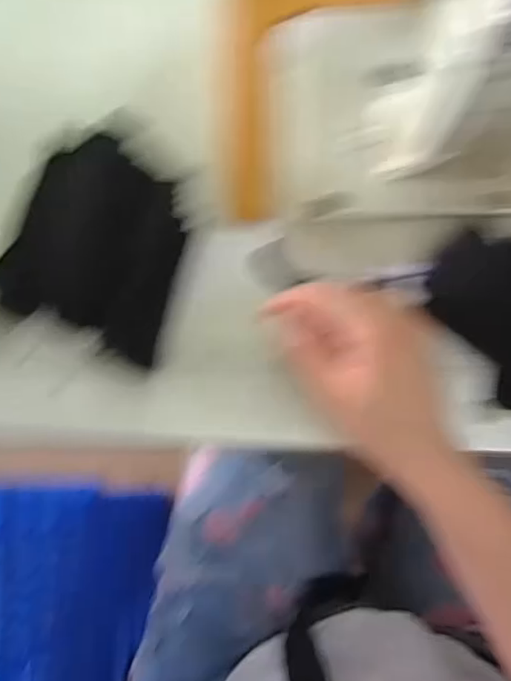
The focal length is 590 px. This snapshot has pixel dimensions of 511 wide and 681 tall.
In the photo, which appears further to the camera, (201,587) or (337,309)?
(201,587)

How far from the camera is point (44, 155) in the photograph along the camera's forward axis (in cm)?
44.9

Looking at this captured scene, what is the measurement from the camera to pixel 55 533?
0.594m

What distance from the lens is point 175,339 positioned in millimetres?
414

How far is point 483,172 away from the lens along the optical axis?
0.391m

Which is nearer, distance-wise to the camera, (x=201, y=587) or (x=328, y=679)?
(x=328, y=679)

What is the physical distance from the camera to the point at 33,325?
42.0cm

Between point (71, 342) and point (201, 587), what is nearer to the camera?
point (71, 342)

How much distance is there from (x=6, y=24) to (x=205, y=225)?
236 millimetres

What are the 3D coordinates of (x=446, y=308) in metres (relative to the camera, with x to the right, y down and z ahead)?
(0.125, -0.020, 0.398)

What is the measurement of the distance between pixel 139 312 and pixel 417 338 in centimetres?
18.4

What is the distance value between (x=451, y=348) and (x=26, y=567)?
1.396 feet

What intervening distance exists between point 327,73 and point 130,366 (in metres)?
0.233

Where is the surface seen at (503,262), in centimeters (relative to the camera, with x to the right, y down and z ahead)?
(16.1, -5.0, 40.1)

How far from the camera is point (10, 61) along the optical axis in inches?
18.74

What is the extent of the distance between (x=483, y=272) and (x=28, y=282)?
1.012 ft

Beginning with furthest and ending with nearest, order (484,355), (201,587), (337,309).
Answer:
(201,587)
(484,355)
(337,309)

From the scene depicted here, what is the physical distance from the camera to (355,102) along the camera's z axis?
0.412 meters

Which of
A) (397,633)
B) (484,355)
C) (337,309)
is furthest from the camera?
(397,633)

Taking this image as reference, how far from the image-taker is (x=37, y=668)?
0.539m

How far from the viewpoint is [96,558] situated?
69.5cm

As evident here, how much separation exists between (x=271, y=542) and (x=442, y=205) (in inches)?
12.44

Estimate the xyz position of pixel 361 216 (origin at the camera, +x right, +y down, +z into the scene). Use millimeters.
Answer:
(71, -82, 416)
